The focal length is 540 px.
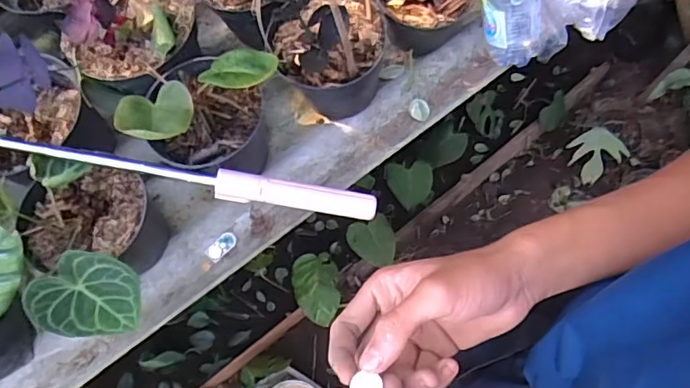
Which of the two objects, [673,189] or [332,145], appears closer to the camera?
[673,189]

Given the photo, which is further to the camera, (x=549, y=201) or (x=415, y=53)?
(x=549, y=201)

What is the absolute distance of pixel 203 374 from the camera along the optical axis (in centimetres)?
142.2

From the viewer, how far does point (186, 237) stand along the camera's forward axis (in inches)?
25.08

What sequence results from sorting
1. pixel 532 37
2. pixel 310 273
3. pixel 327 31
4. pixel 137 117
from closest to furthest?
1. pixel 137 117
2. pixel 327 31
3. pixel 532 37
4. pixel 310 273

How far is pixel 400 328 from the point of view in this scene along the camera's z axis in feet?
0.99

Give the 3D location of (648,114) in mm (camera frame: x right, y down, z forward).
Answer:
(861, -225, 1501)

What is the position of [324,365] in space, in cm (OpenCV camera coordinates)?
(-4.8, 44.6, 139.7)

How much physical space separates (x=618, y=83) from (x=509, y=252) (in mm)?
1480

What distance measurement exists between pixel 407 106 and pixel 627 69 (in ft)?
3.99

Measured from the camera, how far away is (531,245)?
345 millimetres

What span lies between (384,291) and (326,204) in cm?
23.7

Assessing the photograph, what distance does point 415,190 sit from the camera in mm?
1472

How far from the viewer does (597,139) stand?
4.463 feet

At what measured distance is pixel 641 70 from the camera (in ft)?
5.26

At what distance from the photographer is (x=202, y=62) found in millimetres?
602

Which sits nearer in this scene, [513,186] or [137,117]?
[137,117]

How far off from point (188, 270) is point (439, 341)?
0.37 meters

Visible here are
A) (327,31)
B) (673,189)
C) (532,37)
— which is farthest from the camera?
(532,37)

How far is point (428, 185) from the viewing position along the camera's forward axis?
4.817ft

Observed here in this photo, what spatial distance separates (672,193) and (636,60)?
4.681 ft

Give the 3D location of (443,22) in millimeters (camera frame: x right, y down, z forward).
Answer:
(113, -193, 615)

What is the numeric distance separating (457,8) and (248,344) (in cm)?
107.6
